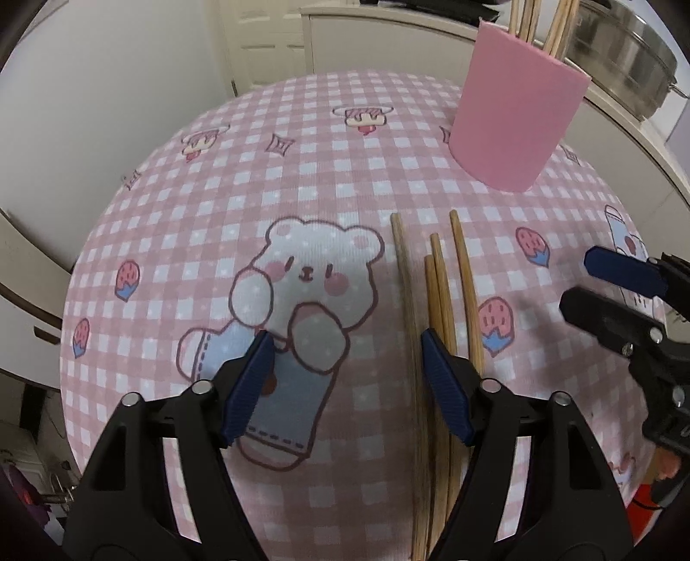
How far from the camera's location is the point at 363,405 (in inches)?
4.22

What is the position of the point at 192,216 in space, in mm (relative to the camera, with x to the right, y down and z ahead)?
(-106, -34, 158)

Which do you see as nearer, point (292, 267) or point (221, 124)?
point (292, 267)

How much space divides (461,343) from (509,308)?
0.04m

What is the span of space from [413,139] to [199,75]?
153.7 cm

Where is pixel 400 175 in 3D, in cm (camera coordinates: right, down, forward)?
(3.6, -6.1, 17.0)

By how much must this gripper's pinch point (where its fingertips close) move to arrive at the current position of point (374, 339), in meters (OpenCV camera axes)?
(0.013, -0.001, -0.009)

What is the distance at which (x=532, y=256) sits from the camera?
0.14 metres

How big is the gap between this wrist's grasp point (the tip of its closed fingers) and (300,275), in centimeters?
3.9

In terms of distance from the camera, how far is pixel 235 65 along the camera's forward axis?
1.05 meters

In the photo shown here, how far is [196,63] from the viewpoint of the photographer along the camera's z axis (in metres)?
0.95

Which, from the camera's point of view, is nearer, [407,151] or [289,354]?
[289,354]

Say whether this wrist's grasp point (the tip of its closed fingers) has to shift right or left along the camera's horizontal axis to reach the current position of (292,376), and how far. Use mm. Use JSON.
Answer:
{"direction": "left", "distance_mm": 25}

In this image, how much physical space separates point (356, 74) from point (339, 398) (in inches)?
12.47

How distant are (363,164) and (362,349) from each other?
122 millimetres

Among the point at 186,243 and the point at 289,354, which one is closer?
the point at 289,354

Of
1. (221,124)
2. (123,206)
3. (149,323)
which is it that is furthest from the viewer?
(221,124)

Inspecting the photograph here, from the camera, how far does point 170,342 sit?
0.389 feet

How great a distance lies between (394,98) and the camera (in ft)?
0.73

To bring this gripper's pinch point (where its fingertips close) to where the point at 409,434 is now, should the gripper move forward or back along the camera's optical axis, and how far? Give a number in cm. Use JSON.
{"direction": "back", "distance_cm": 3.1}

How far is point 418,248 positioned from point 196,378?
0.14 metres

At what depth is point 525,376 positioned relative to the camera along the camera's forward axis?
10.8 centimetres

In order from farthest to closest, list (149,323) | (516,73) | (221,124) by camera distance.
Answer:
(221,124) → (149,323) → (516,73)

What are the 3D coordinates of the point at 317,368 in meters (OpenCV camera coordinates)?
(-0.014, 0.047, 0.116)

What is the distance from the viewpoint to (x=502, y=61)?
96 mm

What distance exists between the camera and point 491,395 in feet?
0.22

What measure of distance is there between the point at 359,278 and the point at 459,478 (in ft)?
0.37
